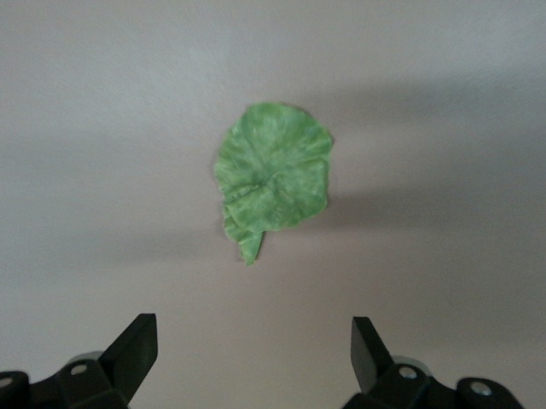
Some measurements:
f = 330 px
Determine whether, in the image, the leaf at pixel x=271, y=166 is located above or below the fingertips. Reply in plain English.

The leaf at pixel x=271, y=166 appears above the fingertips in the image.

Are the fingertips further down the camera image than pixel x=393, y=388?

No.

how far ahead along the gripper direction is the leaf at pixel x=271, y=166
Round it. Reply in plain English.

In the gripper's forward direction, the gap from the tips to the leaf at pixel x=271, y=166 measures 0.14 meters.

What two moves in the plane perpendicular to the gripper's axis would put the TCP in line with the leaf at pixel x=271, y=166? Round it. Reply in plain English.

To line the gripper up with the leaf at pixel x=271, y=166 in its own frame, it should move 0.01 meters to the right and 0.09 meters up.

